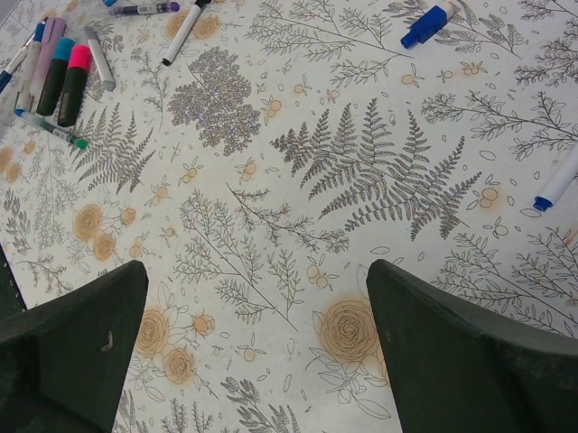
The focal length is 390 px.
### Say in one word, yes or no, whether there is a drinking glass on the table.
No

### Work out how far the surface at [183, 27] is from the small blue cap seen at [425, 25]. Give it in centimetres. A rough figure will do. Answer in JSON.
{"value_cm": 25}

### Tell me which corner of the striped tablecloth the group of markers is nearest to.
The cloth isn't striped but has a fern and flower pattern, and the group of markers is nearest its top left corner in the view.

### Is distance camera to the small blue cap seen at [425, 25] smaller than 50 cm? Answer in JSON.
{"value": true}

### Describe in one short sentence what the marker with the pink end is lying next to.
The marker with the pink end is lying next to a dark marker with a teal end.

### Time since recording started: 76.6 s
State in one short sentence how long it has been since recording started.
It has been 76.6 s since recording started.

